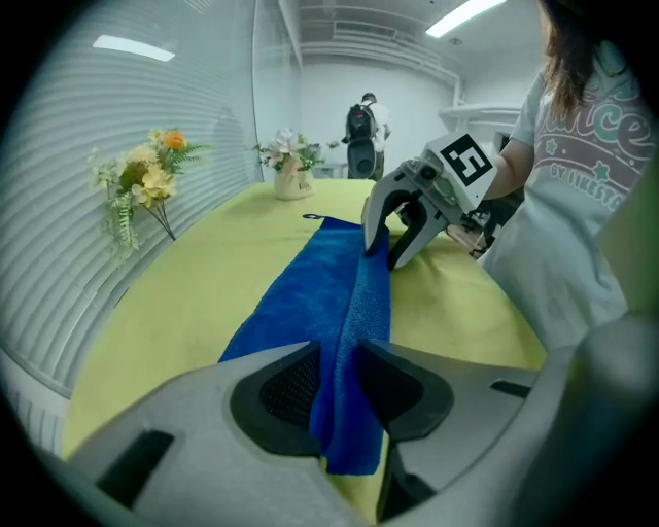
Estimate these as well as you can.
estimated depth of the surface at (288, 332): 4.9 in
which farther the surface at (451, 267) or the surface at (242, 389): the surface at (451, 267)
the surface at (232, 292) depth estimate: 6.3 in
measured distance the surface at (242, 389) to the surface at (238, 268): 7.1 in
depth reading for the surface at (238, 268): 7.7 in
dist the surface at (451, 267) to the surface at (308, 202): 14.4 in
